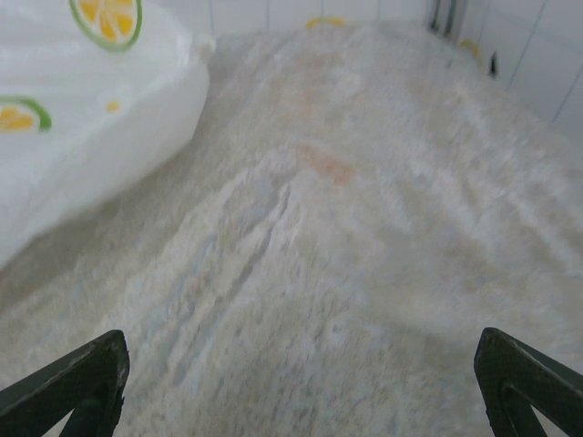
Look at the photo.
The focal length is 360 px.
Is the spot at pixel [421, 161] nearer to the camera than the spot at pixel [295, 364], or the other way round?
It looks like the spot at pixel [295, 364] is nearer.
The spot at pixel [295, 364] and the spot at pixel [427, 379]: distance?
I get 53mm.
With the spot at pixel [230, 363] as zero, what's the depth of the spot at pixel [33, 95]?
It's 134mm farther away.
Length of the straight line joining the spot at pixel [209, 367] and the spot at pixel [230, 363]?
Somewhere around 9mm.
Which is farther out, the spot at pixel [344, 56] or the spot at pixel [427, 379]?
The spot at pixel [344, 56] is the farther one.
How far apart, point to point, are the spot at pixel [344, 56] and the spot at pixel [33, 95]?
Around 293mm.
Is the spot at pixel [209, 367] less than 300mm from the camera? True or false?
True
